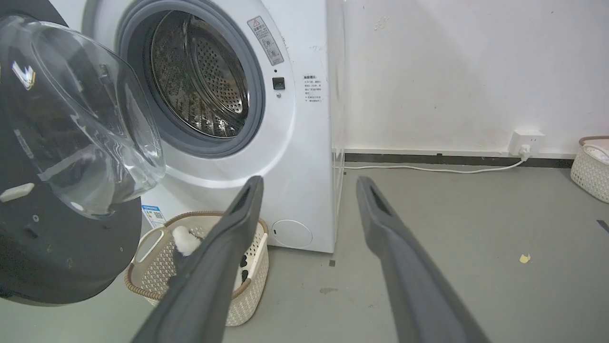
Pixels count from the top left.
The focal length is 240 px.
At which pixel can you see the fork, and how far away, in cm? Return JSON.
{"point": null, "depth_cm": null}
Tell me how far into the scene the floor seen at (476, 228) sits, measured from the camera. Report lengths in cm. Return JSON.
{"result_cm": 69.7}
